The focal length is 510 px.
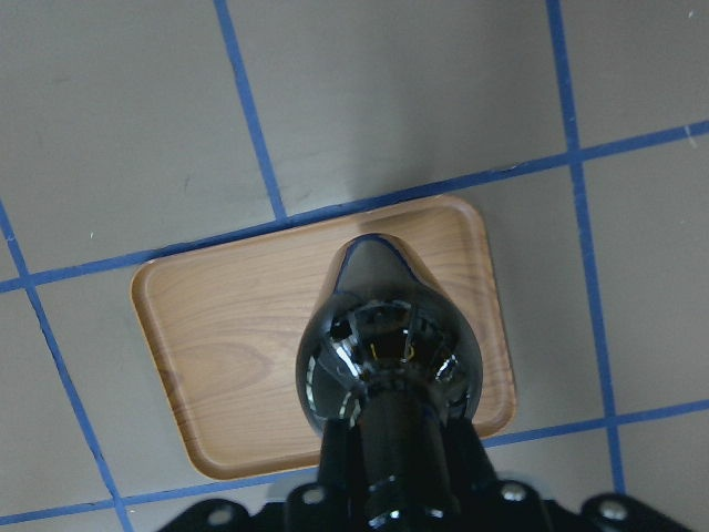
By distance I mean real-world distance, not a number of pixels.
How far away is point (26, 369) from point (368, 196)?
1.201ft

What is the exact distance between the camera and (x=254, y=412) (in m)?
0.481

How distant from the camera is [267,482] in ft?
1.647

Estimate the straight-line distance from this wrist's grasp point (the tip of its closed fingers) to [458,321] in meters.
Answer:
0.057

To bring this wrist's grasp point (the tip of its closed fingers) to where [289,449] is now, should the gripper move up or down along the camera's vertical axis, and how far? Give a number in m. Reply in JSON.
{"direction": "down", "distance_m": 0.118}

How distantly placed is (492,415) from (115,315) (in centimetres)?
35.4

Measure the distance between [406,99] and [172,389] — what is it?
33.3 centimetres

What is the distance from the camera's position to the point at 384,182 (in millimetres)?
421

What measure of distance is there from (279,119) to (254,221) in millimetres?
87

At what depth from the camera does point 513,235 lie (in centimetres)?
42.6

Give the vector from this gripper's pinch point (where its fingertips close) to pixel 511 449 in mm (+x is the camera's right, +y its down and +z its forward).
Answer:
(129, 113, 316)

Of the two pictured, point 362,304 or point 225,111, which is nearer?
point 362,304

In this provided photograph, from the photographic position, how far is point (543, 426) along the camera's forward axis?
0.468 meters

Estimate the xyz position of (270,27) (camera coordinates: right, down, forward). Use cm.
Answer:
(-6.9, -18.4, 39.6)

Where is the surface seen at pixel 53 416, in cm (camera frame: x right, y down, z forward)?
(-29.8, 14.7, 49.8)

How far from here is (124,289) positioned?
0.459 m

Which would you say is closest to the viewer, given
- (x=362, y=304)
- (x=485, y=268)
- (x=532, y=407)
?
(x=362, y=304)

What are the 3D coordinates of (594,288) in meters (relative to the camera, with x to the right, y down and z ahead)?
(0.198, 0.020, 0.433)

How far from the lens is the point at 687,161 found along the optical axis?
402 millimetres

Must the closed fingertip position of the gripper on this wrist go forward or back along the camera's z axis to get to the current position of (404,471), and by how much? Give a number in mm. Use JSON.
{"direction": "back", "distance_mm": 38}

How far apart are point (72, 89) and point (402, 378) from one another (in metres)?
0.396

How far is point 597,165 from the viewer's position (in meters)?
0.407

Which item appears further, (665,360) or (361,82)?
(665,360)

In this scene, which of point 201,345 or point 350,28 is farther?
point 201,345

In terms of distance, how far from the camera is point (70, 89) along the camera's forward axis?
41.8 cm

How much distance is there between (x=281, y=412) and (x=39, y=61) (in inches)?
14.29

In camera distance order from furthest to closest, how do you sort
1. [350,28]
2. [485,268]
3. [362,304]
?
[485,268] > [350,28] > [362,304]
